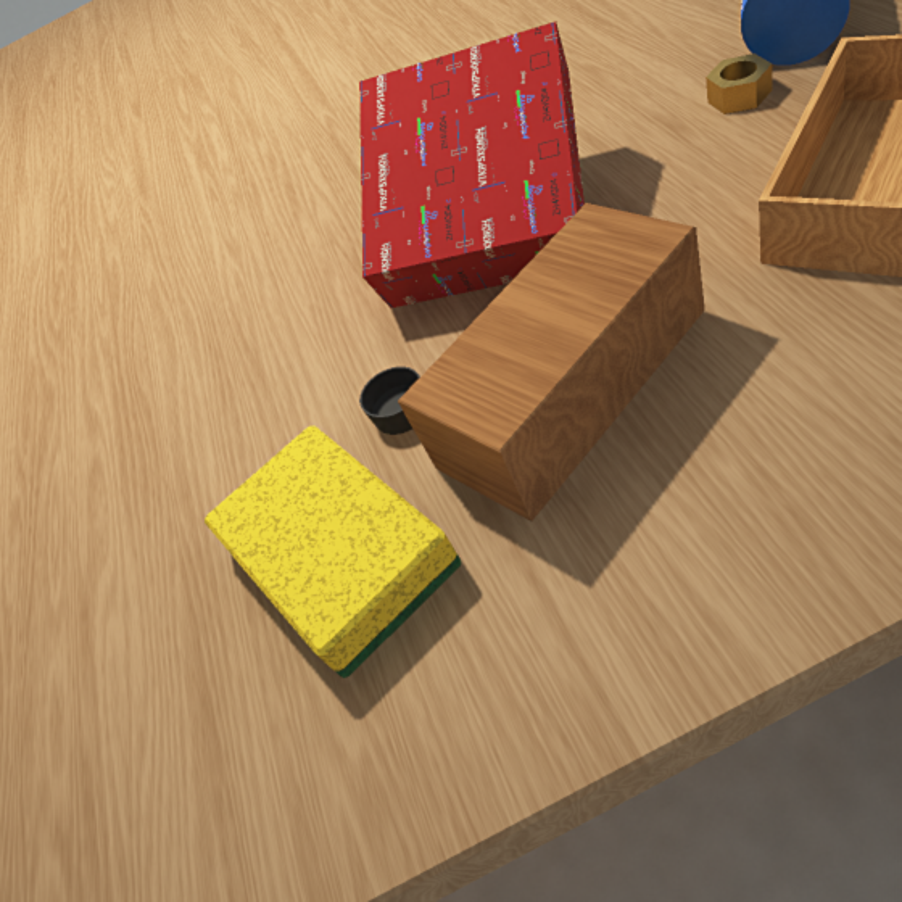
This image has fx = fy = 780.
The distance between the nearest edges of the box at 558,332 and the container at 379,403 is 26 millimeters.
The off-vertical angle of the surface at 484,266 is 22°.
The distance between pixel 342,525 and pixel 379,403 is 92 millimeters.
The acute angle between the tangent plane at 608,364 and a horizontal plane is 90°.
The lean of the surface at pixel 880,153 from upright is 90°.
